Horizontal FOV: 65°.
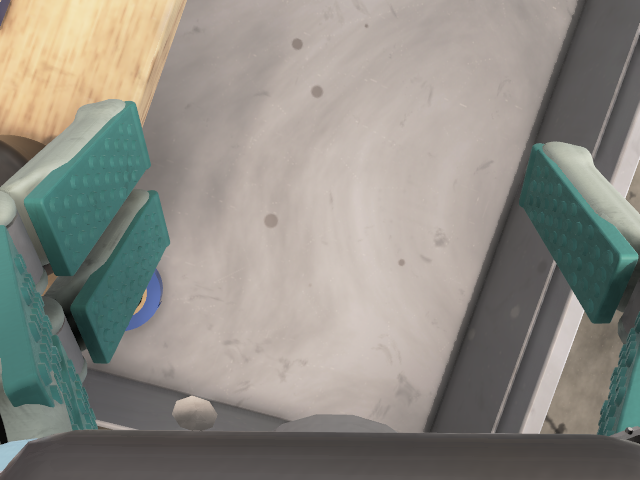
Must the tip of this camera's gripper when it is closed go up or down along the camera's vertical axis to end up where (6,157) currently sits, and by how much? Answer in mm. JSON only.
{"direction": "up", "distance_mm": 20}

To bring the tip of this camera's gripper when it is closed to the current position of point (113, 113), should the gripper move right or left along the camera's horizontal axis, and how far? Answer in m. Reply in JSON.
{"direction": "left", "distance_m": 0.053}

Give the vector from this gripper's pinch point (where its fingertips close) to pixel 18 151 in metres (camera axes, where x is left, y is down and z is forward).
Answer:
(0.128, -0.023, 0.076)

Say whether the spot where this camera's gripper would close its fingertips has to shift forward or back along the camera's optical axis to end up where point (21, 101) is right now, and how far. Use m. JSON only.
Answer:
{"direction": "forward", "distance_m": 0.127}

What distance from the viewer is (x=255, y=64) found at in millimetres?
429

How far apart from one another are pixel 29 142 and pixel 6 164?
49mm

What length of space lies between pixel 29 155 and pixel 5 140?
0.01 meters

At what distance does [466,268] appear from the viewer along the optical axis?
486mm

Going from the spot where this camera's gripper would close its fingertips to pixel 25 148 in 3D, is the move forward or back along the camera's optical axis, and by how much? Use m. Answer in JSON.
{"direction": "forward", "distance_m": 0.089}

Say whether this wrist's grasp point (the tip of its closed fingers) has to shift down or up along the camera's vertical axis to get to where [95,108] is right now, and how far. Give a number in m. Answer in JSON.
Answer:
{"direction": "up", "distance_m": 0.018}

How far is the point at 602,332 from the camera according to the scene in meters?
1.41

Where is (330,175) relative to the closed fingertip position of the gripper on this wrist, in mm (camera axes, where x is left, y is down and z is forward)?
(-5, -44, 319)

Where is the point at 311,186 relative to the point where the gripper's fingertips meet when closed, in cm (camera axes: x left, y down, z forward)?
(1.2, -3.4, 31.6)

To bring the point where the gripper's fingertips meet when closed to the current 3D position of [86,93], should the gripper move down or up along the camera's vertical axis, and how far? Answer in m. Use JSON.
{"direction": "up", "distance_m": 0.064}

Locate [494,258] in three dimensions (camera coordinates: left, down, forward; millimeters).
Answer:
(-169, 18, 489)

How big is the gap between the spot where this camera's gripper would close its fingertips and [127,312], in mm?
61

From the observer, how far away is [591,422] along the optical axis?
142.6cm

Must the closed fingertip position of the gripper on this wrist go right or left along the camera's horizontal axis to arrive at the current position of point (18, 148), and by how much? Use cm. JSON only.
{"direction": "left", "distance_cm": 13.1}

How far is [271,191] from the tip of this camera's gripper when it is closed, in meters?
0.31
